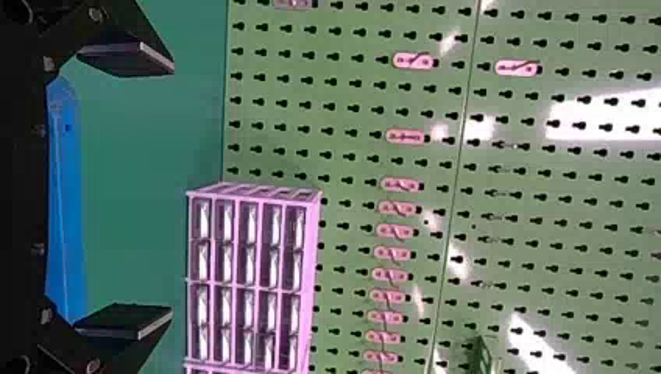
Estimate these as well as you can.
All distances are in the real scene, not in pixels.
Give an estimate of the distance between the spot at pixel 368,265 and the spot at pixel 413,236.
Approximately 4.6 in.

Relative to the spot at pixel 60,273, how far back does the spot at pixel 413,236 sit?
Estimated 19.1 in.

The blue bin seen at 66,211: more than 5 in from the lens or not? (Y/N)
Y

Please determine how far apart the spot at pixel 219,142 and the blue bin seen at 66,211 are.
About 19.3 in apart.

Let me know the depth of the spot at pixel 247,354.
It's about 24.3 in away.

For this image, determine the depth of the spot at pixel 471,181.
I'd say 27.3 in.

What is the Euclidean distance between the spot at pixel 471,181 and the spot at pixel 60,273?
That's roughly 26.4 in.

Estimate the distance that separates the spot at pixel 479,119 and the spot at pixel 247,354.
That's roughly 25.4 in.

